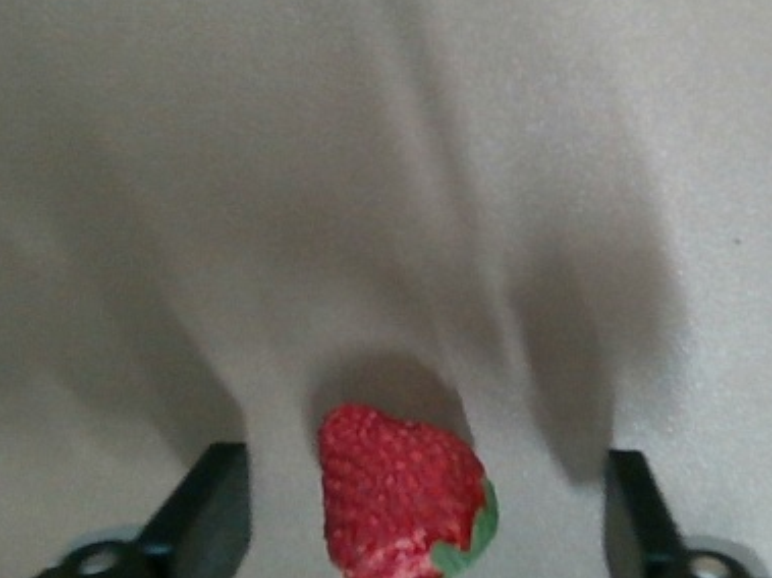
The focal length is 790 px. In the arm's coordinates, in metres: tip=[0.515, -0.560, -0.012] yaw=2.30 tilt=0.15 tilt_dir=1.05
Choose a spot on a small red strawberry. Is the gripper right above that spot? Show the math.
Small red strawberry: pixel (404, 487)
Where the gripper would land: (427, 508)
Gap right in the image ≈ -0.003 m
Gap up in the image ≈ 0.023 m
Image right, in the arm's axes = (cos(yaw), sin(yaw)) = (cos(2.30), sin(2.30)) = (-0.666, 0.746)
Image up, in the arm's axes = (-sin(yaw), cos(yaw)) = (-0.746, -0.666)
Move = gap right × image right + gap up × image up = -0.003 × (-0.666, 0.746) + 0.023 × (-0.746, -0.666) = (-0.015, -0.018) m
New position = tip + move = (0.515, -0.560) + (-0.015, -0.018) = (0.500, -0.578) m
Distance to move = √((-0.015)² + (-0.018)²) = 0.023 m
Lined up (within 0.02 m)? 0.023 ≥ 0.02, so no
